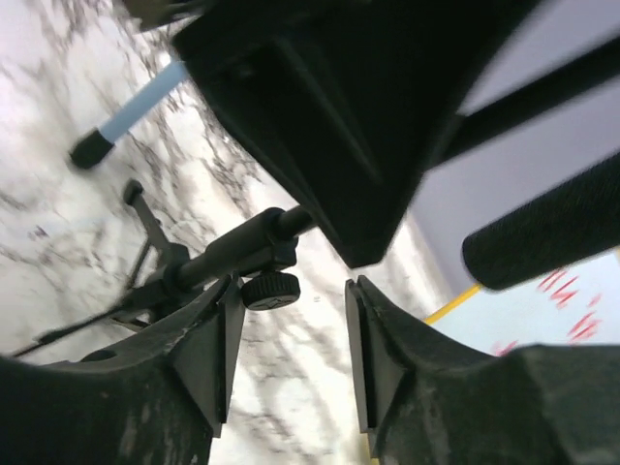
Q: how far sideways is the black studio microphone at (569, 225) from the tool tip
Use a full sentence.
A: Relative to the jaws, the side-to-side position of the black studio microphone at (569, 225) is 12.4 cm right.
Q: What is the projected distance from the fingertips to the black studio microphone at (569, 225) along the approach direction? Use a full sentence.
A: Measured along the approach axis, the fingertips are short of the black studio microphone at (569, 225) by 3.4 cm.
